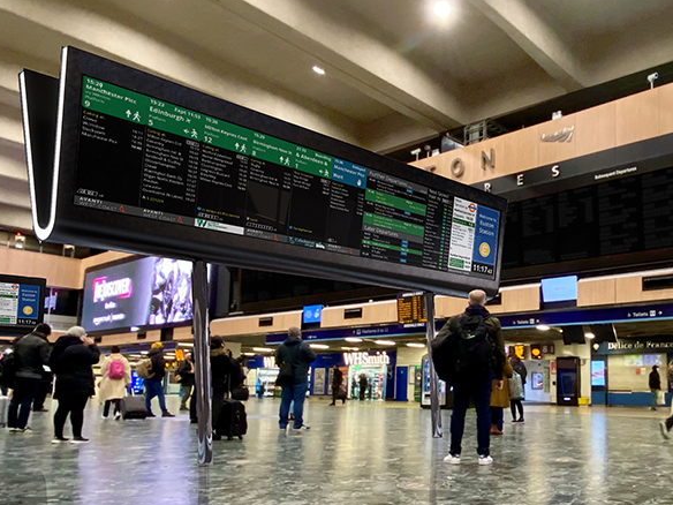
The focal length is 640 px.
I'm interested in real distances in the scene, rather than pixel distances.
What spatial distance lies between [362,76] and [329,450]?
37.1 ft

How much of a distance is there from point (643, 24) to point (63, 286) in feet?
107

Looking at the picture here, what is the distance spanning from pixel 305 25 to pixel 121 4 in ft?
15.4

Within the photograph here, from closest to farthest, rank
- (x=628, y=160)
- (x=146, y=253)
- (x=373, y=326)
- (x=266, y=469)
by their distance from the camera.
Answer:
(x=146, y=253) < (x=266, y=469) < (x=628, y=160) < (x=373, y=326)

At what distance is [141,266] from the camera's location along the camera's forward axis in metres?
31.6

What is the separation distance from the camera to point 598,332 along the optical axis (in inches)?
630

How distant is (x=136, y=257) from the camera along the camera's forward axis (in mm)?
32565

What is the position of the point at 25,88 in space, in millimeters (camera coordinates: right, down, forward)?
(-1693, -895, 3412)

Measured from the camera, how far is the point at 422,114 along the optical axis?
19190 millimetres

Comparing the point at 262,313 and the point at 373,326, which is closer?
the point at 373,326

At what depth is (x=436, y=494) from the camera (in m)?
4.17

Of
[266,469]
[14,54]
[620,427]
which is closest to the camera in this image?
[266,469]

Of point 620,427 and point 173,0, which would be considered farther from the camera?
point 173,0

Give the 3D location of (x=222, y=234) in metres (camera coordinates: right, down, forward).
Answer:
(-0.71, -0.11, 3.98)

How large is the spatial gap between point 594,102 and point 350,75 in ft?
23.7

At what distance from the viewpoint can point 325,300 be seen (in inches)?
887

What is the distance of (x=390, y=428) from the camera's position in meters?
10.7

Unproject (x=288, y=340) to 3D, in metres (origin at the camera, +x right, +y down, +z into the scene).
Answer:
(-0.77, 1.42, 10.19)

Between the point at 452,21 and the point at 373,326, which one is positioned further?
the point at 373,326

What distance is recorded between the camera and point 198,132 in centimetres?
398

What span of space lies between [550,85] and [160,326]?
66.7ft

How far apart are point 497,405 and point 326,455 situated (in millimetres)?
3865

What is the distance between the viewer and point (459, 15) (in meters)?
15.4
